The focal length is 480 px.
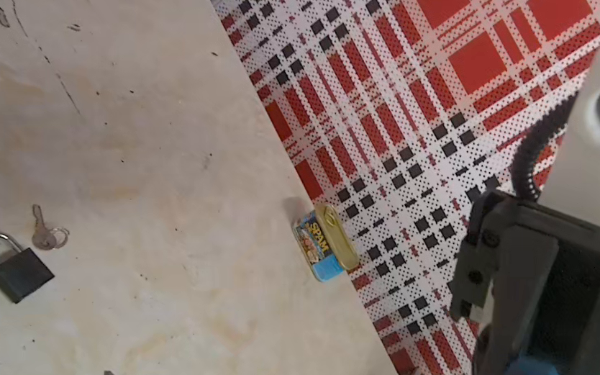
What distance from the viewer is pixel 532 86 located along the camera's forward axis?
2.248ft

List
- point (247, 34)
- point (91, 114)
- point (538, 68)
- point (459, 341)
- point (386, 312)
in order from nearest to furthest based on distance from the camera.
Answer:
point (91, 114)
point (538, 68)
point (459, 341)
point (386, 312)
point (247, 34)

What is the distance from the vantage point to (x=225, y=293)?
570 mm

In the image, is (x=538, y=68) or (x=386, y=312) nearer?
(x=538, y=68)

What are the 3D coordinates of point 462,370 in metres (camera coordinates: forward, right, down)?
(0.781, 0.277, 0.291)

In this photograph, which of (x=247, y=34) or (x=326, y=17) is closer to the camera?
(x=326, y=17)

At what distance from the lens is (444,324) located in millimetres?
788

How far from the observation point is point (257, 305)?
0.598 metres

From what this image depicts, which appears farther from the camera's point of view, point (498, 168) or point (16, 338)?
point (498, 168)

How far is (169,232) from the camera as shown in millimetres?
555

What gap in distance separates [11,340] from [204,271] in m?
0.197

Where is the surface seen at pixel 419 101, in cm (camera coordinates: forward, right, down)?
(77.6, 20.1, -13.1)

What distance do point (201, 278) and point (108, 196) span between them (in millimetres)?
119

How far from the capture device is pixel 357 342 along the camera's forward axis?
719mm

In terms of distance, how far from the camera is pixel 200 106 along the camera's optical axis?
2.315 ft

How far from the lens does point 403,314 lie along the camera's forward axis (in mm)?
824

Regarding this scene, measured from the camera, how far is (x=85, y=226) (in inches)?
19.04

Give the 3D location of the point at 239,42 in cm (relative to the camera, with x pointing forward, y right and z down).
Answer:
(93.6, -9.9, -24.6)

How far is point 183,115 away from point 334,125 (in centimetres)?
28.0

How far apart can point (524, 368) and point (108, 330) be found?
40.0 cm

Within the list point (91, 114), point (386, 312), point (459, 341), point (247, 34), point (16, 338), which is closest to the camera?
point (16, 338)

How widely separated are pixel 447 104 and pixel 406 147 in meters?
0.094

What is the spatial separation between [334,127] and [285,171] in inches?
5.00
